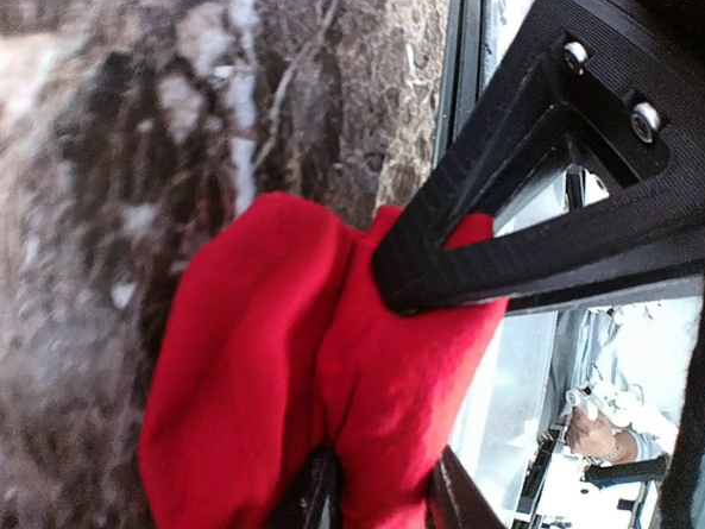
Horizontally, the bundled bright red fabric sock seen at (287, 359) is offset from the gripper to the left.
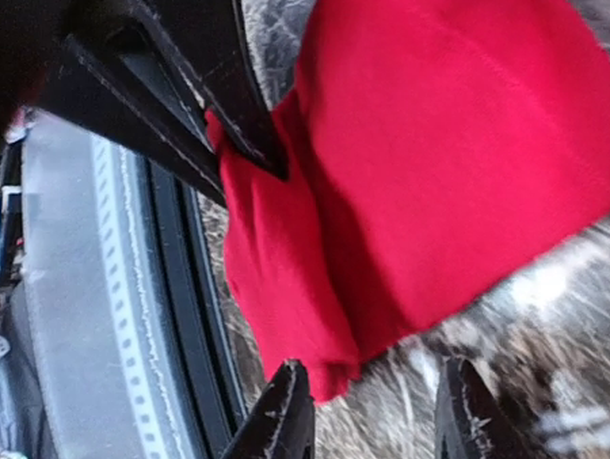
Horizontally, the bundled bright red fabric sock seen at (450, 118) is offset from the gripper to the right.
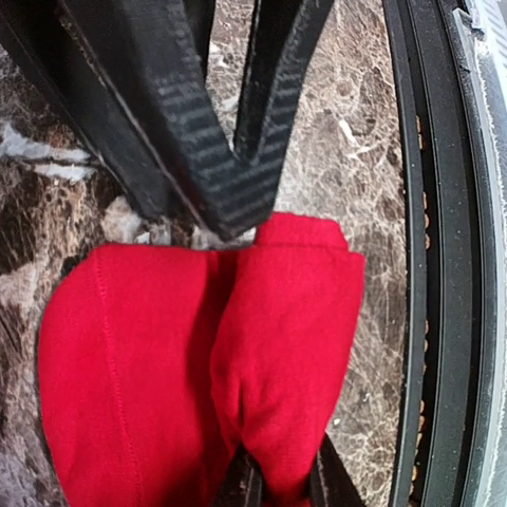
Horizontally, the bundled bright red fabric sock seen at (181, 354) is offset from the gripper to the left.
